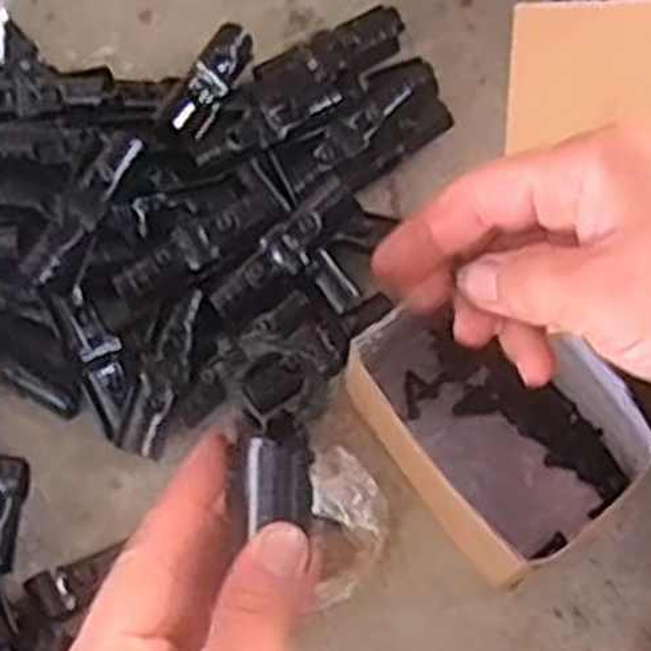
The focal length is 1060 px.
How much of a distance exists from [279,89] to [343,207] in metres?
0.133

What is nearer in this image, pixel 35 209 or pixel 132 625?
pixel 132 625

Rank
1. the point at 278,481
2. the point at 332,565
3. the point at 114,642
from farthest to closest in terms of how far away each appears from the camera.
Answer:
1. the point at 332,565
2. the point at 278,481
3. the point at 114,642

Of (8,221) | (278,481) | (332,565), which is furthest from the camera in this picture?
(8,221)

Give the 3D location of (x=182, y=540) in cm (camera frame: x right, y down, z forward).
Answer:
(-4.7, 7.0, 34.2)

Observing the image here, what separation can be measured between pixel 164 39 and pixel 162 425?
0.371 metres

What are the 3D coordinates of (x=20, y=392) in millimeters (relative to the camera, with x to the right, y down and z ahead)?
(-228, 51, 801)

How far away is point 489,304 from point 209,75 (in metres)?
0.541

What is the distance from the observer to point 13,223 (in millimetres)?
818

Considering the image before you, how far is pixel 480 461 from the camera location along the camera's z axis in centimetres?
77.6

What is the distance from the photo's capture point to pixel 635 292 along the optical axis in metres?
0.320

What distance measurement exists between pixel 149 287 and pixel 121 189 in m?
0.074

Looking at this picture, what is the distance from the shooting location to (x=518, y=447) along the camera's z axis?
2.561 feet

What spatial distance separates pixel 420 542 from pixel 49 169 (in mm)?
404

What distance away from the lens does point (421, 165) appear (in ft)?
2.895

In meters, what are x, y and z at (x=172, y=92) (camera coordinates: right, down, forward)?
(-0.122, -0.184, 0.872)

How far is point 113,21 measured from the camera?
0.962m

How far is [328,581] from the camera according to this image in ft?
2.369

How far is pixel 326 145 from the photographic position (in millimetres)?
844

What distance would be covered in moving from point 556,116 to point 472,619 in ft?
1.178

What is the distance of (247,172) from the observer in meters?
0.822

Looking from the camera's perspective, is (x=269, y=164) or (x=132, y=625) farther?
(x=269, y=164)

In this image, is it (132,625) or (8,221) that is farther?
(8,221)
